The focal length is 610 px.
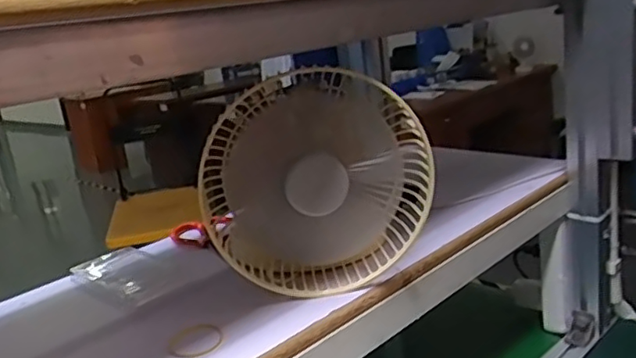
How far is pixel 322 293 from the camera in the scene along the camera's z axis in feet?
1.75

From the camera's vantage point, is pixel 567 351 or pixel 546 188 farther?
pixel 567 351

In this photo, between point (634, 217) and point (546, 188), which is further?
point (634, 217)

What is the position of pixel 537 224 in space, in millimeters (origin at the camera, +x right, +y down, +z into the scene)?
(268, 56, 746)

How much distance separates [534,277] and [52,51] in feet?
2.55

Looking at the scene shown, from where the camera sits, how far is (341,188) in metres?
0.52

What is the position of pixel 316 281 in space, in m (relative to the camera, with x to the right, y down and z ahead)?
(-0.002, 0.094, 0.564)

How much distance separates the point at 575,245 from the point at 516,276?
13.6 cm

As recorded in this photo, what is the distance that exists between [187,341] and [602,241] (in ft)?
1.87

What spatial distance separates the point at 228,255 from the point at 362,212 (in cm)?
14.4

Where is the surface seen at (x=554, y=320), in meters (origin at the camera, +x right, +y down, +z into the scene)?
(0.325, 0.194, 0.837)

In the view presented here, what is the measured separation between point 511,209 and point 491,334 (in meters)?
0.34

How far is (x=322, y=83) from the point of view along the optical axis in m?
0.53

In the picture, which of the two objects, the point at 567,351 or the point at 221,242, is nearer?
the point at 221,242

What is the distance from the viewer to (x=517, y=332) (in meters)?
0.92

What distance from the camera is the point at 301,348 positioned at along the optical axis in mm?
483

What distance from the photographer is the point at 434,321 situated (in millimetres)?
978

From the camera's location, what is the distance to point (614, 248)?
80.1 centimetres

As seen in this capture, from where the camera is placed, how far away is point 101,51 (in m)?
0.34

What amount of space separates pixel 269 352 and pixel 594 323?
534mm

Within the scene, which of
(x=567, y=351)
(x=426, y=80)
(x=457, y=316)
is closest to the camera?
(x=567, y=351)

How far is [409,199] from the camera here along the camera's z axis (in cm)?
55.5

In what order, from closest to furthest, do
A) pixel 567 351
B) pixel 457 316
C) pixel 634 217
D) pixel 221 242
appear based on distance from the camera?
pixel 221 242, pixel 567 351, pixel 457 316, pixel 634 217
